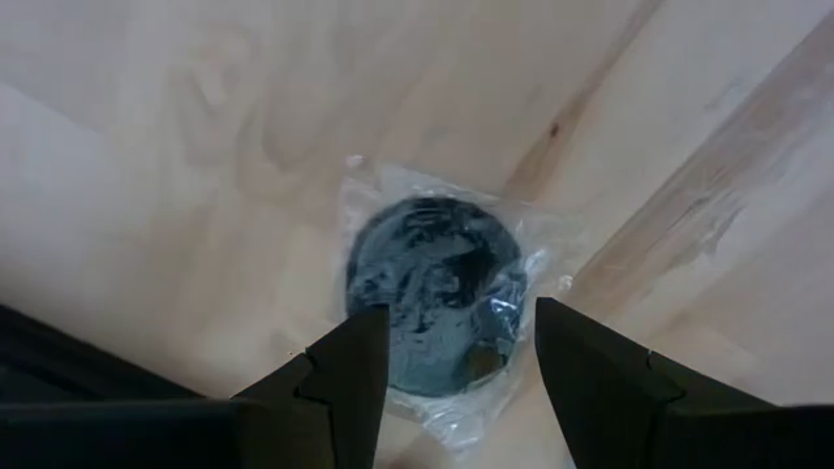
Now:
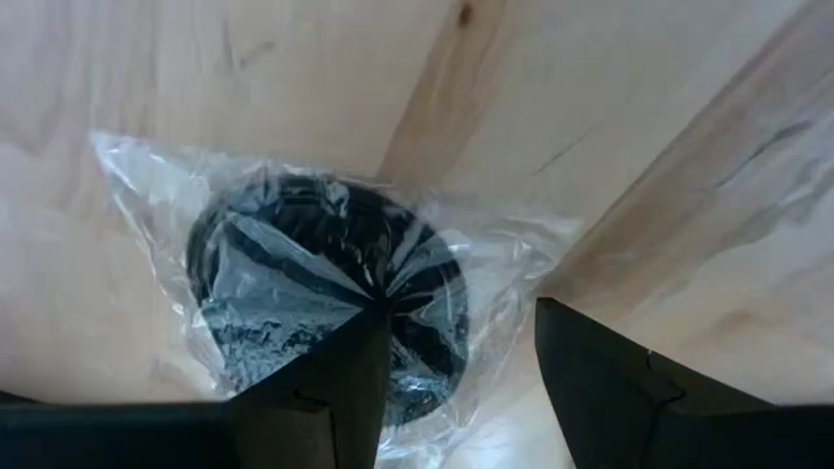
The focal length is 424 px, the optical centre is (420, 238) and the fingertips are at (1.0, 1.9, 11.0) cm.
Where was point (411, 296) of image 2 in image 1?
[493, 282]
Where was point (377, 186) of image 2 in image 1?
[495, 201]
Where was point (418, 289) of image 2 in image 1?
[498, 278]
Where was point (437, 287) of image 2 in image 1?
[507, 278]
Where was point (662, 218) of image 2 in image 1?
[639, 246]
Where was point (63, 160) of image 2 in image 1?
[301, 176]
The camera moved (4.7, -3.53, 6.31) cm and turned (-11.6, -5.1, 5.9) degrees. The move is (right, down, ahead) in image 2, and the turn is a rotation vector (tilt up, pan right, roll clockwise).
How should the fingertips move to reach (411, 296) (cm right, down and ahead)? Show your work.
Same point in image 1: (493, 282)
Lens distortion: small
With the camera's turn undone = (493, 282) rotated by (11.6, 5.1, -5.9) degrees = (533, 186)
Parallax in x = 533 - 411 = 122 px
Pixels from centre = 533 - 420 = 113 px
Depth = (focal length * move right - pixels from centre * move ahead) / parallax = (424 * 4.7 - 113 * 6.31) / 122 = (1992.8 - 713.03) / 122 = 1279.77 / 122 = 10.5 cm
Right of the camera = (x - centre x) * depth / focal length = (411 - 420) * 10.5 / 424 = -0.2 cm
Down from the camera = (y - centre y) * depth / focal length = (296 - 238) * 10.5 / 424 = 1.4 cm
Offset = (right, down, depth) - fingertips = (-0.2, 1.4, 10.5) - (1.0, 1.9, 11.0) = (-1.2, -0.5, -0.5) cm
Would closing now pinch that exact spot? yes
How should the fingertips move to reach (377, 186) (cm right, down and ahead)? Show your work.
Same point in image 1: (495, 201)
Lens distortion: small
With the camera's turn undone = (495, 201) rotated by (11.6, 5.1, -5.9) degrees = (530, 100)
Parallax in x = 530 - 377 = 153 px
Pixels from centre = 530 - 420 = 110 px
Depth = (focal length * move right - pixels from centre * move ahead) / parallax = (424 * 4.7 - 110 * 6.31) / 153 = (1992.8 - 694.1) / 153 = 1298.7 / 153 = 8.5 cm
Right of the camera = (x - centre x) * depth / focal length = (377 - 420) * 8.5 / 424 = -0.9 cm
Down from the camera = (y - centre y) * depth / focal length = (186 - 238) * 8.5 / 424 = -1.0 cm
Offset = (right, down, depth) - fingertips = (-0.9, -1.0, 8.5) - (1.0, 1.9, 11.0) = (-1.9, -2.9, -2.5) cm
Would closing now pinch that exact spot? no
